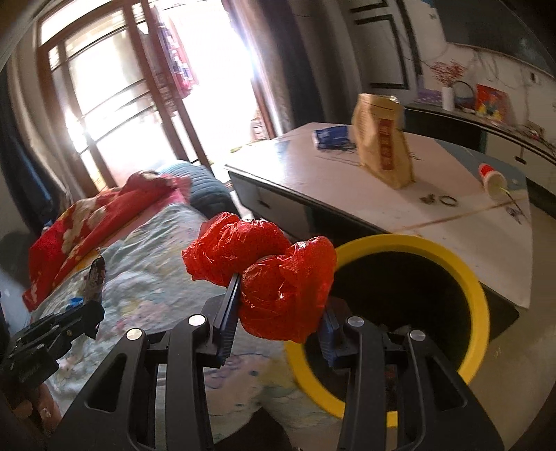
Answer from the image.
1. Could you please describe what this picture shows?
A black gripper holds something red and crumpled in a room with a bed, a long table and a round container.
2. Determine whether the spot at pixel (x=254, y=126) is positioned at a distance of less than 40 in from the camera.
Nope.
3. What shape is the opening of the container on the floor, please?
The opening of the container is round.
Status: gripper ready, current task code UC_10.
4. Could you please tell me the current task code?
It is UC_10.
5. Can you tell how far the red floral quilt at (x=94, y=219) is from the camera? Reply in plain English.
It's 21.2 in away.
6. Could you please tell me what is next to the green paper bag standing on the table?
The bag is tan, not green; a blue packet is near it.
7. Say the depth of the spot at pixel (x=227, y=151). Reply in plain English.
About 105.8 in.
